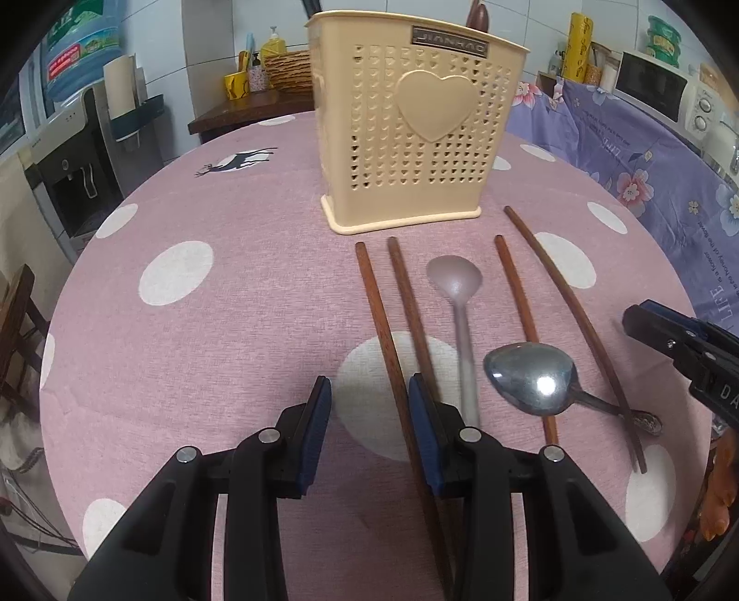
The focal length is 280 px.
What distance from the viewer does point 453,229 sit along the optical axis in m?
0.21

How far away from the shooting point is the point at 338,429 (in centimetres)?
12.0

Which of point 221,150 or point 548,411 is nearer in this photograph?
point 548,411

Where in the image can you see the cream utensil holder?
(407,138)

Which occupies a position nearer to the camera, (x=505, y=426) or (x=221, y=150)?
(x=505, y=426)

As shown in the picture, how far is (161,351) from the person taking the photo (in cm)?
13.7

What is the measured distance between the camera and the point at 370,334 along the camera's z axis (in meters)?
0.15

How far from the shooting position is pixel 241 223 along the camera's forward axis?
213 millimetres

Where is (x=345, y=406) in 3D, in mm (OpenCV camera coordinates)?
(-12, 45, 126)

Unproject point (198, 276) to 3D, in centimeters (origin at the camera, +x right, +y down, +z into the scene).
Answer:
(-12.2, -2.4, 17.5)

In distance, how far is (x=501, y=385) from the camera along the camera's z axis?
12.9 centimetres

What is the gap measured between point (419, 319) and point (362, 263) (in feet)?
0.18

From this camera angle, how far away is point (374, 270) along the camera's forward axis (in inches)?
7.10

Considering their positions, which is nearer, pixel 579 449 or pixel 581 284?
pixel 579 449

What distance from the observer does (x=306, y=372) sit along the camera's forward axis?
136 millimetres

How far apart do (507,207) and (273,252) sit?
21.3cm

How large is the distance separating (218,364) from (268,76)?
41.58 inches
